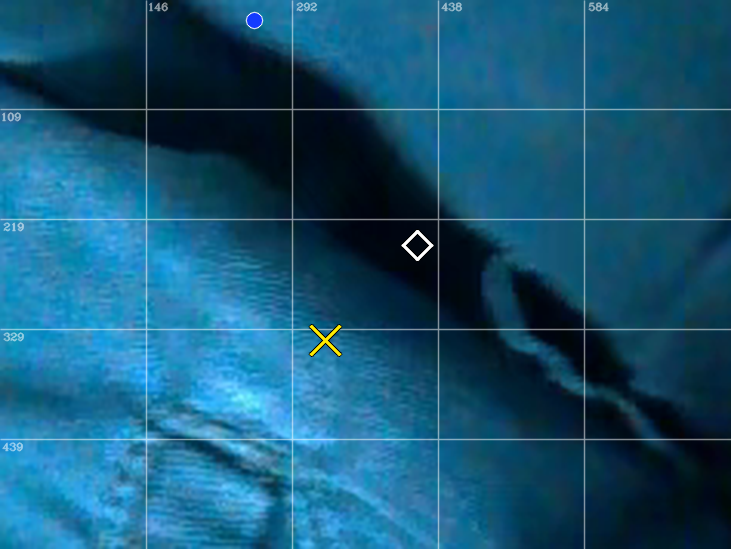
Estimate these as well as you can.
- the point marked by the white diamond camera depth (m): 0.112
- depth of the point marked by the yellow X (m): 0.110
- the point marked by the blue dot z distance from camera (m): 0.122
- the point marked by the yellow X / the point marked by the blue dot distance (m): 0.040
